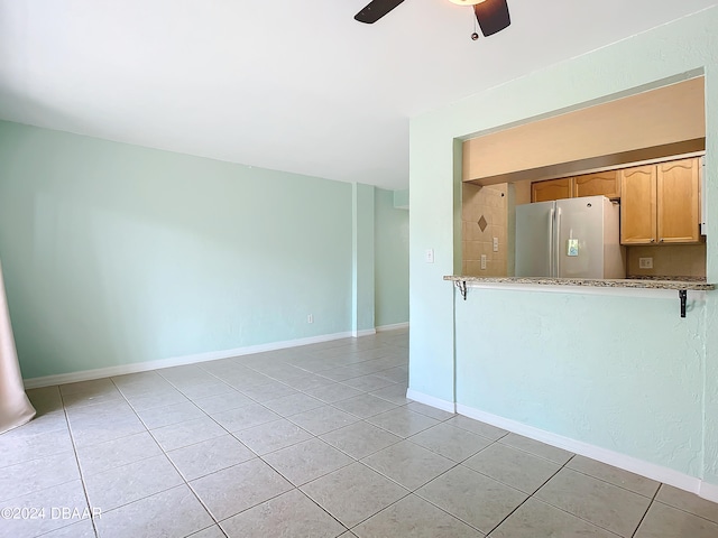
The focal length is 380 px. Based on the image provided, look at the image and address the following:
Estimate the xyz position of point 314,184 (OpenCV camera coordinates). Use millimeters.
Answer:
(-638, -1219, 5492)

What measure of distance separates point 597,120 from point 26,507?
11.8 feet

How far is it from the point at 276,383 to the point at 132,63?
2768 mm

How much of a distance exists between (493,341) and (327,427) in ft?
4.31

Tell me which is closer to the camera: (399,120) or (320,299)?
(399,120)

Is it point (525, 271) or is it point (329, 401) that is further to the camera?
point (525, 271)

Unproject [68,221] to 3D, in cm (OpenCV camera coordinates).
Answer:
(-278, -46, 366)

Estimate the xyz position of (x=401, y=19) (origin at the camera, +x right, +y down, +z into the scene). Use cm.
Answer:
(21, -126, 192)

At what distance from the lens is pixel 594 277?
3.53 m

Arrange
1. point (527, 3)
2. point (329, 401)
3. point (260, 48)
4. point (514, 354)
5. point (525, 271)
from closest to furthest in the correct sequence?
point (527, 3), point (260, 48), point (514, 354), point (329, 401), point (525, 271)

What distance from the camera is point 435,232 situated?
3.01 metres

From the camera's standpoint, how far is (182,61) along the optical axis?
2.32 m

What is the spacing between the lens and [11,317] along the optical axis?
3.40 metres

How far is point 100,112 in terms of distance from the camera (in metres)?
3.12

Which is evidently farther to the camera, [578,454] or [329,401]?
[329,401]

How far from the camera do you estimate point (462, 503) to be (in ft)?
5.94

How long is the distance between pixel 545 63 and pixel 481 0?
1.12m

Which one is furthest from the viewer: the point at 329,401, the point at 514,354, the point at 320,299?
the point at 320,299

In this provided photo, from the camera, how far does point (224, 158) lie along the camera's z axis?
4.51m

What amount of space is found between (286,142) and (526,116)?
7.70ft

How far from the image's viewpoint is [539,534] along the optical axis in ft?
5.26

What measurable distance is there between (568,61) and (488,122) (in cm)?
57

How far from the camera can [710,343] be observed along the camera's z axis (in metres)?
1.82
